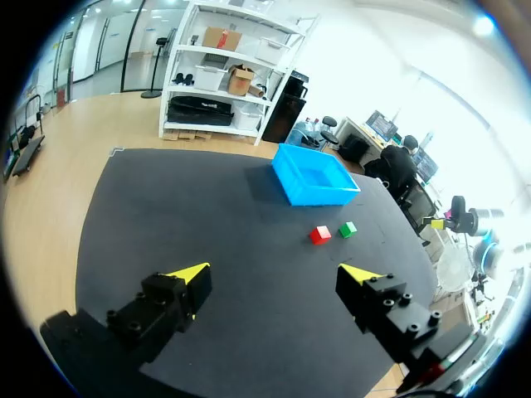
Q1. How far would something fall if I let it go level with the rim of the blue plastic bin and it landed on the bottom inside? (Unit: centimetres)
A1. 7 cm

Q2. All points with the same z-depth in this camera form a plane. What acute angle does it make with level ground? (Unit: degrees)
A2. 47°

